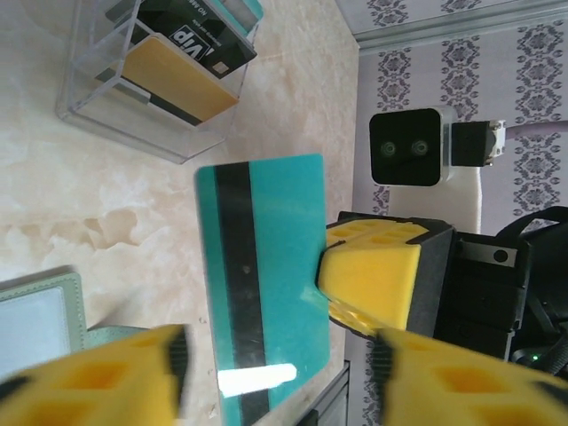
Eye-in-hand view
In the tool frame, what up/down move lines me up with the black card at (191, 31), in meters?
It's 0.081m up.
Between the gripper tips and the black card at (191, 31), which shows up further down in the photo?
The gripper tips are further down in the photo.
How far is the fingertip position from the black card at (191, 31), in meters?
Distance is 0.211m.
